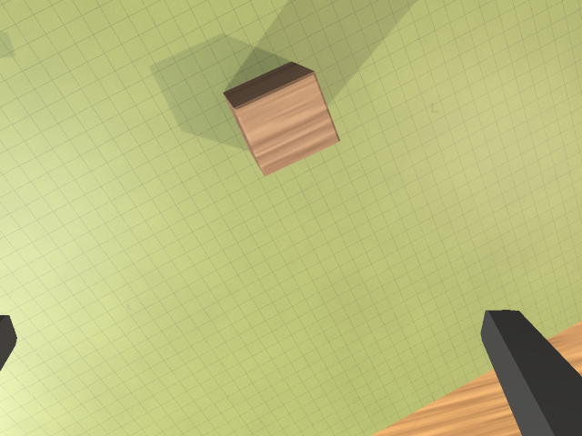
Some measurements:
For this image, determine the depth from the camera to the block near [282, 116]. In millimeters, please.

Its depth is about 217 millimeters.

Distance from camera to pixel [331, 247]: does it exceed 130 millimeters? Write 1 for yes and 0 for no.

1

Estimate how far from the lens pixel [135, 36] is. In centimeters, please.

Pixel [135, 36] sits about 23.4 centimeters away.

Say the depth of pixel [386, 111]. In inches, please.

10.7 inches or so.

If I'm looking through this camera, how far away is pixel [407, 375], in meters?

Maybe 0.339 meters.

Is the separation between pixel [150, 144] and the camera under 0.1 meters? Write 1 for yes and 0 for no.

0

